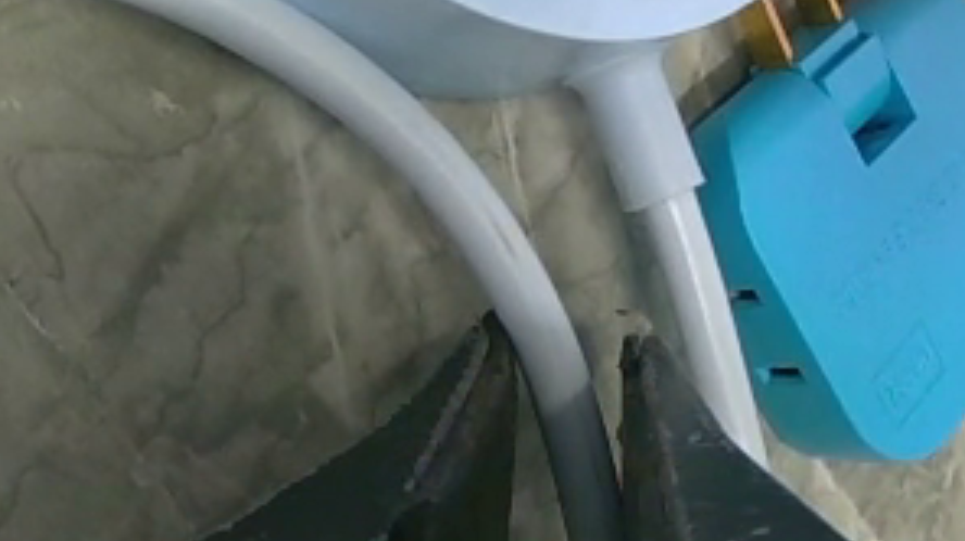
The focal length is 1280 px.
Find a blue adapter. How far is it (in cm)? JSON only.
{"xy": [878, 197], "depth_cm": 17.7}
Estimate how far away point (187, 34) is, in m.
0.136
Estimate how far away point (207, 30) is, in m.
0.127
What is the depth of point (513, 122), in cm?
16.1
